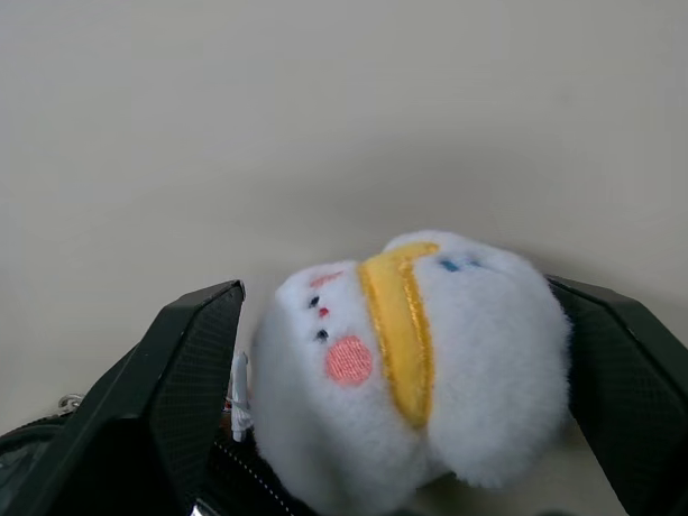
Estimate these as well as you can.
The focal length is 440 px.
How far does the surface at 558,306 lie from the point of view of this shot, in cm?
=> 8.0 cm
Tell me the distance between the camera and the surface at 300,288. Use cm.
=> 8.8 cm
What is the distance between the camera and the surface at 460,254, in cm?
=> 8.3 cm
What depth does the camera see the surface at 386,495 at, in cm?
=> 7.4 cm
